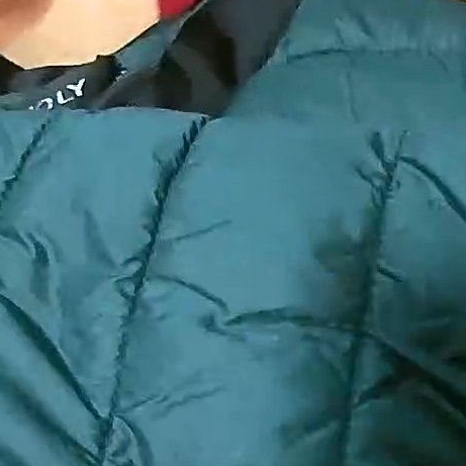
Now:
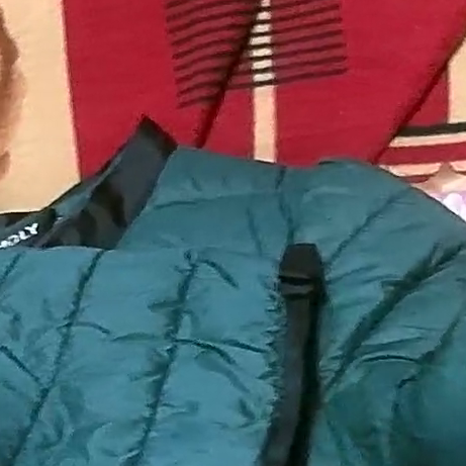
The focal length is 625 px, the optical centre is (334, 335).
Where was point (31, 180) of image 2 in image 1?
[85, 23]
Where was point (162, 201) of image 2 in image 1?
[302, 48]
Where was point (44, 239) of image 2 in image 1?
[97, 101]
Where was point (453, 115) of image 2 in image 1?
out of view
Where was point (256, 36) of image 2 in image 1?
out of view
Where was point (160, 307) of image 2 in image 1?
[330, 256]
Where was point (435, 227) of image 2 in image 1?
out of view
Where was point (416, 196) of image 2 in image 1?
out of view
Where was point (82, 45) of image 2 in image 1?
out of view
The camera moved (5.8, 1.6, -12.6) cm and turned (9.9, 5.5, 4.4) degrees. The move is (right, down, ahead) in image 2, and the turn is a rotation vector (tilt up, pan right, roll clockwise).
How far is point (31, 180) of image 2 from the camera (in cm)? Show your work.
Same point in image 1: (85, 23)
Lens distortion: too large to triangulate
Depth ≈ 35.9 cm
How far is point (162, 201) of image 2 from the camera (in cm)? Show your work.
Same point in image 1: (302, 48)
Lens distortion: too large to triangulate
Depth ≈ 31.7 cm
